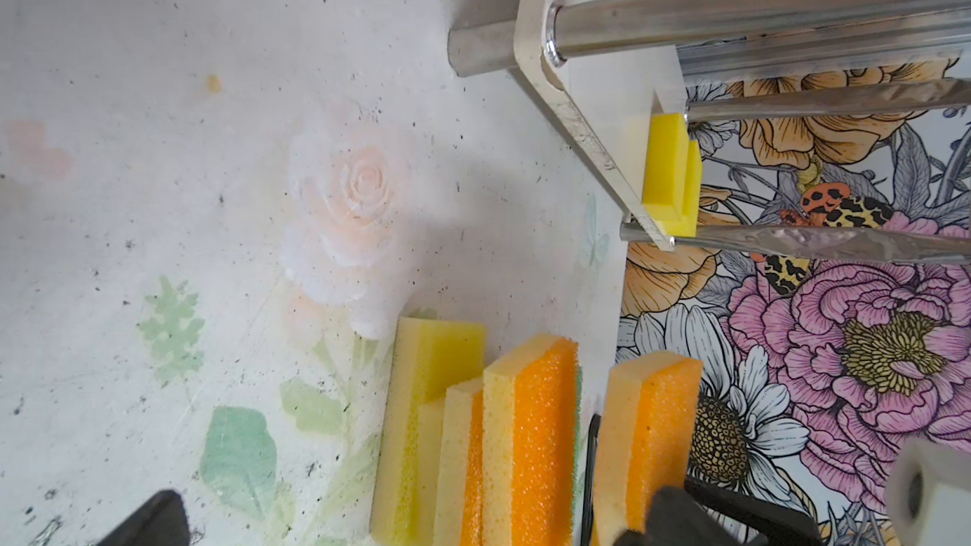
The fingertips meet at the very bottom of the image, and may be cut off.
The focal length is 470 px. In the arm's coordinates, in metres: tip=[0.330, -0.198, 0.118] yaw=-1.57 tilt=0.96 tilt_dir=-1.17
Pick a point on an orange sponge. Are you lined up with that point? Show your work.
Orange sponge: at (532, 377)
Going straight down, the gripper lands at: (163, 379)
Gap right in the picture ≈ 0.120 m
Gap up in the picture ≈ -0.018 m
Picture right, in the arm's axes = (cos(yaw), sin(yaw)) = (cos(-1.57), sin(-1.57)) = (0.001, -1.000)
Picture up, in the arm's axes = (-sin(yaw), cos(yaw)) = (1.000, 0.001)
Move = gap right × picture right + gap up × picture up = 0.120 × (0.001, -1.000) + (-0.018) × (1.000, 0.001) = (-0.018, -0.120) m
New position = tip + move = (0.330, -0.198) + (-0.018, -0.120) = (0.312, -0.318) m
Distance to move = √((-0.018)² + (-0.120)²) = 0.121 m
Lined up (within 0.02 m)? 0.121 ≥ 0.02, so no
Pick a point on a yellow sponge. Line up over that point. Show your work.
Yellow sponge: at (654, 382)
Going straight down, the gripper lands at: (163, 379)
Gap right in the picture ≈ 0.143 m
Gap up in the picture ≈ -0.017 m
Picture right, in the arm's axes = (cos(yaw), sin(yaw)) = (cos(-1.57), sin(-1.57)) = (0.001, -1.000)
Picture up, in the arm's axes = (-sin(yaw), cos(yaw)) = (1.000, 0.001)
Move = gap right × picture right + gap up × picture up = 0.143 × (0.001, -1.000) + (-0.017) × (1.000, 0.001) = (-0.017, -0.143) m
New position = tip + move = (0.330, -0.198) + (-0.017, -0.143) = (0.313, -0.341) m
Distance to move = √((-0.017)² + (-0.143)²) = 0.144 m
Lined up to begin with (within 0.02 m)? 0.144 ≥ 0.02, so no
